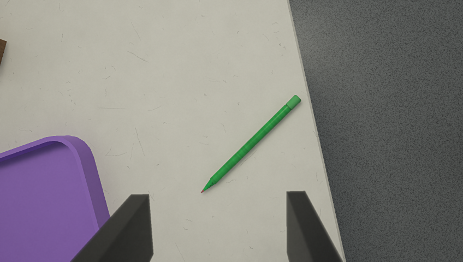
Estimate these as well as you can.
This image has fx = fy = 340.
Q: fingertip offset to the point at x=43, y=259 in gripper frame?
left: 216 mm / down: 155 mm / forward: 230 mm
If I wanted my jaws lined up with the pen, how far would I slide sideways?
right: 20 mm
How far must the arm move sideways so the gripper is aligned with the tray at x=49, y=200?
left: 208 mm
